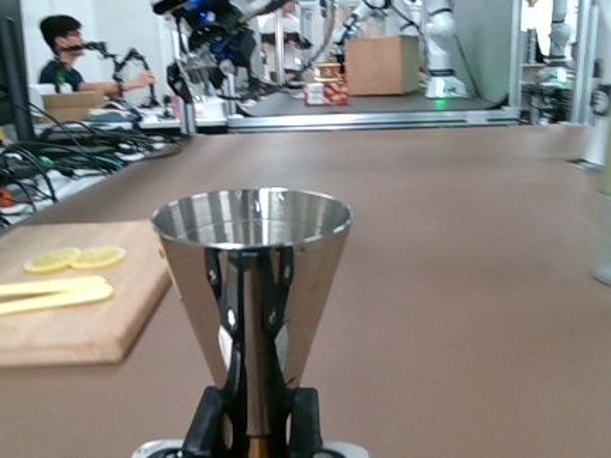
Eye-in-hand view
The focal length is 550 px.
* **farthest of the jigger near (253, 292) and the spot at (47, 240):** the spot at (47, 240)
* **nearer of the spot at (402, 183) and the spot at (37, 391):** the spot at (37, 391)
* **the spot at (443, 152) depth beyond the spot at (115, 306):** 78.6 cm
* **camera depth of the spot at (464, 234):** 66.6 cm
